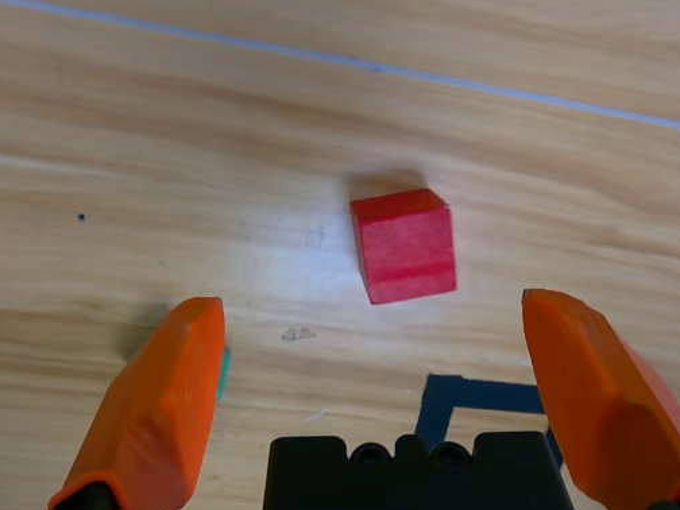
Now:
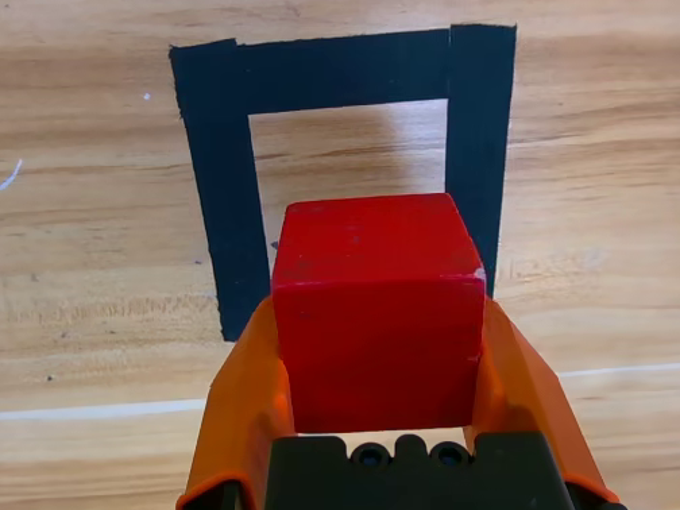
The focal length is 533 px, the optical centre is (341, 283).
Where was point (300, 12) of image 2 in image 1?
[496, 370]
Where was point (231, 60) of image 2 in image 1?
[456, 383]
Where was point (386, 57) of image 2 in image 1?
[529, 394]
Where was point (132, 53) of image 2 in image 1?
[410, 372]
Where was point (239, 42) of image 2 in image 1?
[463, 377]
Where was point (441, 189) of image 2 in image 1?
hidden
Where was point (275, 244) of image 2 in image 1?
hidden
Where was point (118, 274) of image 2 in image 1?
hidden
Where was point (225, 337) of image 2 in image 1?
out of view
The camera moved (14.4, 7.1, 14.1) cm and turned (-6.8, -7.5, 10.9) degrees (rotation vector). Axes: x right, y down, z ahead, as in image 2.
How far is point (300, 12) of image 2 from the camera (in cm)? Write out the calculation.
Same point in image 1: (496, 370)
Lens distortion: small
With the camera's turn undone = (496, 370) rotated by (6.8, 7.5, -10.9) degrees = (581, 270)
Parallax in x = 581 - 300 = 281 px
Pixels from centre = 581 - 341 = 240 px
Depth = (focal length * move right - pixels from centre * move ahead) / parallax = (533 * 14.4 - 240 * 14.1) / 281 = (7675.2 - 3384) / 281 = 4291.2 / 281 = 15.3 cm
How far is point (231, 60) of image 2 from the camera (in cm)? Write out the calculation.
Same point in image 1: (456, 383)
Lens distortion: small
With the camera's turn undone = (456, 383) rotated by (6.8, 7.5, -10.9) degrees = (541, 291)
Parallax in x = 541 - 231 = 310 px
Pixels from centre = 541 - 341 = 200 px
Depth = (focal length * move right - pixels from centre * move ahead) / parallax = (533 * 14.4 - 200 * 14.1) / 310 = (7675.2 - 2820) / 310 = 4855.2 / 310 = 15.7 cm
